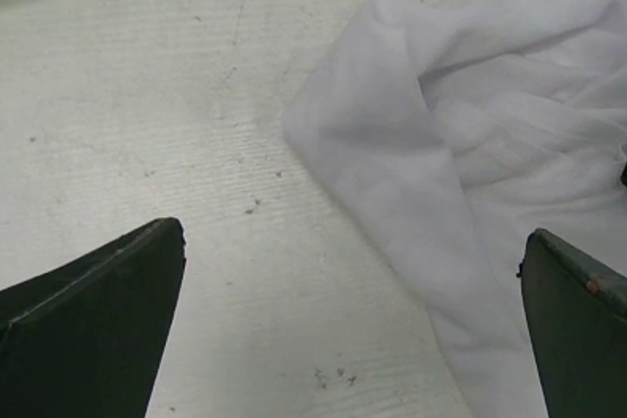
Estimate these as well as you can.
### How much more must the gripper move forward for its fingers to be level with the white cloth seen at 466,123?
a) 8.5 centimeters b) 4.3 centimeters c) 16.9 centimeters
c) 16.9 centimeters

### Would a move to the left bring the gripper in line with the white cloth seen at 466,123?
a) No b) Yes
a) No

